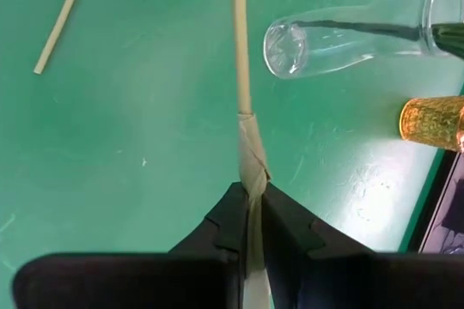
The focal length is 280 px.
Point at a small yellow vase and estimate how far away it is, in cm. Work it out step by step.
Position in the image: (437, 118)
Opposite edges: (446, 97), (446, 148)
Size in pixels = 148 - 97 = 51 px
True size ~ 6.7 cm
Depth = focal length * true size / size in pixels = 280 * 6.7 / 51 = 36.8 cm
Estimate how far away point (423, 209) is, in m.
0.47
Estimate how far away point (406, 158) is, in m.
0.42
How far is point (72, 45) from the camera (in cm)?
19.6
